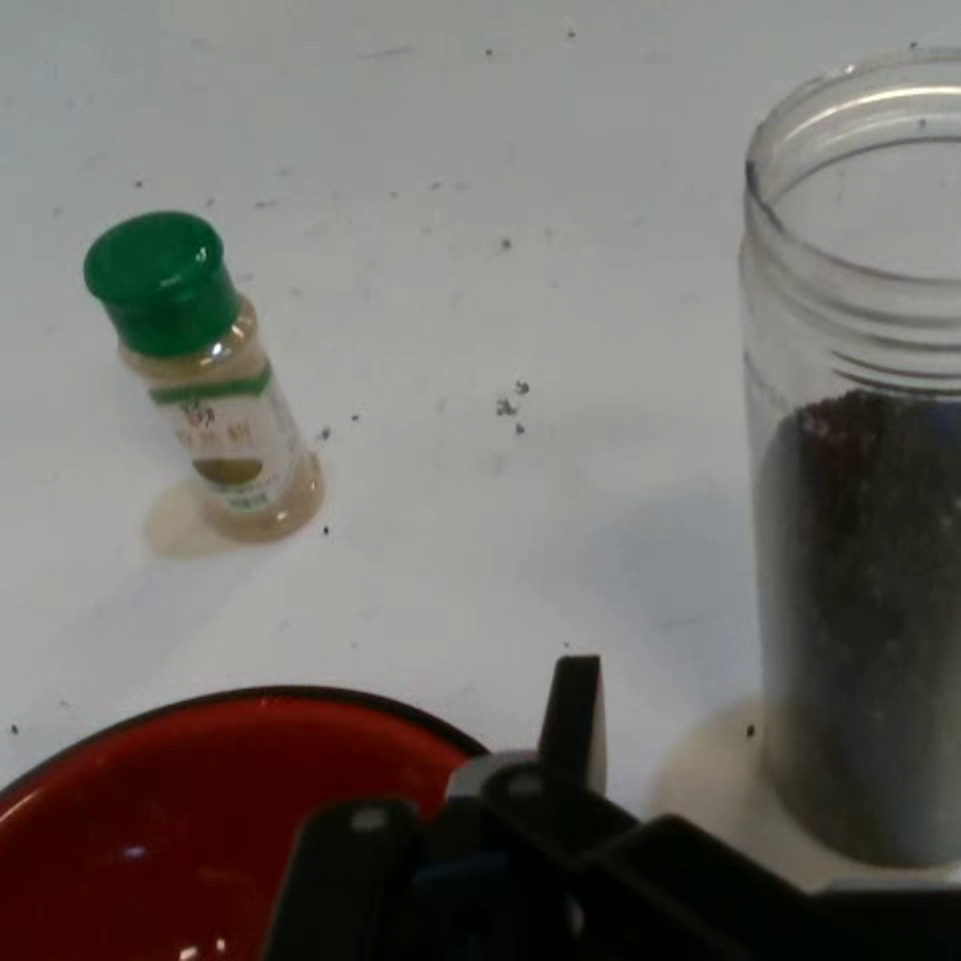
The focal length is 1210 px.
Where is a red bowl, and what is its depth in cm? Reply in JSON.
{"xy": [145, 841], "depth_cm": 27.9}
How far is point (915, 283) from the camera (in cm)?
17.2
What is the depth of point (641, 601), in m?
0.355
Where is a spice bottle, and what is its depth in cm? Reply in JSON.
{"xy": [157, 271], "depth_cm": 31.8}
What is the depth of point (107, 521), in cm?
39.8
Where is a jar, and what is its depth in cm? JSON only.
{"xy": [953, 209], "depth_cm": 19.6}
